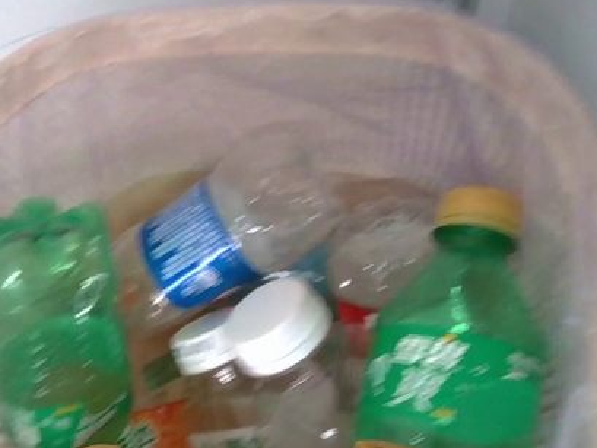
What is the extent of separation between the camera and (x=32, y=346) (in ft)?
0.702

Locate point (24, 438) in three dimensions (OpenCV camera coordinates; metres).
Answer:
(-0.115, 0.090, 0.224)

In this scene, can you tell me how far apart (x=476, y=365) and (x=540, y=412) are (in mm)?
29

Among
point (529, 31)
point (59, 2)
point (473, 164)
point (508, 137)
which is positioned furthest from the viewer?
point (529, 31)

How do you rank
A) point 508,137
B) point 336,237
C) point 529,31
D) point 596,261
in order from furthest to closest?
1. point 529,31
2. point 336,237
3. point 508,137
4. point 596,261

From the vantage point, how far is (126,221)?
0.330 m

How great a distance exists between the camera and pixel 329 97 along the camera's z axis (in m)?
0.271

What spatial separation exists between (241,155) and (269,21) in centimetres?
6.8

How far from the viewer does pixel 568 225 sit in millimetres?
194

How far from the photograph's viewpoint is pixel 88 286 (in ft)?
0.726

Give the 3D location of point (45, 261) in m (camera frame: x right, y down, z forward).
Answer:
(-0.098, 0.015, 0.213)

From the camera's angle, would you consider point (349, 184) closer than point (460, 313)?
No

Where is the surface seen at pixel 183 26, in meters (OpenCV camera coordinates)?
(-0.050, -0.084, 0.248)

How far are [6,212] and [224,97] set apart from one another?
0.401 feet

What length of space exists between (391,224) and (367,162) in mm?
40

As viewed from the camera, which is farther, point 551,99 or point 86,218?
point 86,218

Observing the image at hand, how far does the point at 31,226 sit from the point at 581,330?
0.202m

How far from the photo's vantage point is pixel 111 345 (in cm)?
23.6

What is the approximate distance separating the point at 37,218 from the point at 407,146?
0.170 meters

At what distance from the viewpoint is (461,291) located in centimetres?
20.5

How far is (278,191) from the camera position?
267mm

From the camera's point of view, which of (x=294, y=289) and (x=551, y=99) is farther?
(x=294, y=289)

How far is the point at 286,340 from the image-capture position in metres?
0.219
